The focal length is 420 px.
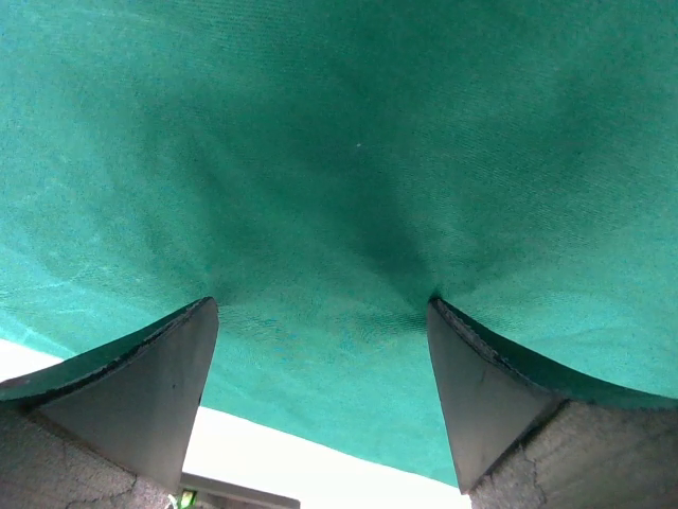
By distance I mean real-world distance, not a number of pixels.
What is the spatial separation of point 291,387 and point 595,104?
6.55 inches

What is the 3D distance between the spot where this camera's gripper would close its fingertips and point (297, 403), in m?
0.087

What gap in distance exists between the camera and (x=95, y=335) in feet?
0.599

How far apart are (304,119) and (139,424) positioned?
3.11 inches

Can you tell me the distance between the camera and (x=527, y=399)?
71 mm

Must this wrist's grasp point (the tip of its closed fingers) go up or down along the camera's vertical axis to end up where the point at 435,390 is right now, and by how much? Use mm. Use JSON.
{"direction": "down", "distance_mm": 43}

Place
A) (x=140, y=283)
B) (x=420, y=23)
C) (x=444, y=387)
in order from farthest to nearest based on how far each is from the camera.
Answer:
(x=140, y=283) → (x=444, y=387) → (x=420, y=23)

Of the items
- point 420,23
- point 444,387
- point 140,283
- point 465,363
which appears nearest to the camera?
point 420,23

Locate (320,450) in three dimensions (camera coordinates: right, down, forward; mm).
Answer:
(-10, 119, 260)

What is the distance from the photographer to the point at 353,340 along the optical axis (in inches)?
6.56

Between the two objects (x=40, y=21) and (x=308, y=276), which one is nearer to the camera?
(x=40, y=21)

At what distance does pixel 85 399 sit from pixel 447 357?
0.298 feet

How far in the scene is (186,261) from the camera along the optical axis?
141 millimetres

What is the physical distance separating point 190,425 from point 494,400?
87mm

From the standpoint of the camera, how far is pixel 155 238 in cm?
13.4

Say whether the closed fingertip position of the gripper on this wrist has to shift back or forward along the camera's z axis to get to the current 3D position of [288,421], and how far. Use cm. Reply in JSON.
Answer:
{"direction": "forward", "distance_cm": 8.1}

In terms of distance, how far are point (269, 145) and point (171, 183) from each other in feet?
0.108

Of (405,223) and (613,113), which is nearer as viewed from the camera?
(613,113)

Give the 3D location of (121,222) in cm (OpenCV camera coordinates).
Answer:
(-6.8, -1.2, 13.0)

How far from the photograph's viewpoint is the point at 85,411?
72mm

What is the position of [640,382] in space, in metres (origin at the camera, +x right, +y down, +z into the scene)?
(0.126, 0.051, 0.171)

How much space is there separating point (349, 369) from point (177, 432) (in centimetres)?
8.6

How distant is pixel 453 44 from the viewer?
0.276 ft

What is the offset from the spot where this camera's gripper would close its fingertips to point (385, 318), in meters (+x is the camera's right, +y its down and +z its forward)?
(0.023, 0.005, 0.004)

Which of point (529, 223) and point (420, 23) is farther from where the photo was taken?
point (529, 223)

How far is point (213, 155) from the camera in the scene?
109 millimetres

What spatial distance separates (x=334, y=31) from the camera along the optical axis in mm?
84
